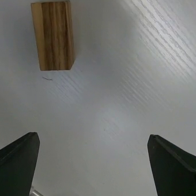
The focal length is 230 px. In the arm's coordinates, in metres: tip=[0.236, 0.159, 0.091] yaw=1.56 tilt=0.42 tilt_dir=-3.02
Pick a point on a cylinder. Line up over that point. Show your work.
Cylinder: pixel (53, 35)
Going straight down, the gripper lands at: (98, 83)
Gap right in the image ≈ -0.039 m
Gap up in the image ≈ 0.055 m
Image right, in the arm's axes = (cos(yaw), sin(yaw)) = (cos(1.56), sin(1.56)) = (0.011, 1.000)
Image up, in the arm's axes = (-sin(yaw), cos(yaw)) = (-1.000, 0.011)
Move = gap right * image right + gap up * image up = -0.039 * (0.011, 1.000) + 0.055 * (-1.000, 0.011) = (-0.055, -0.038) m
Goal = tip + move = (0.236, 0.159) + (-0.055, -0.038) = (0.181, 0.121) m
Distance to move = sqrt((-0.055)^2 + (-0.038)^2) = 0.067 m
Lined up before moving (within 0.02 m)? 0.067 >= 0.02, so no
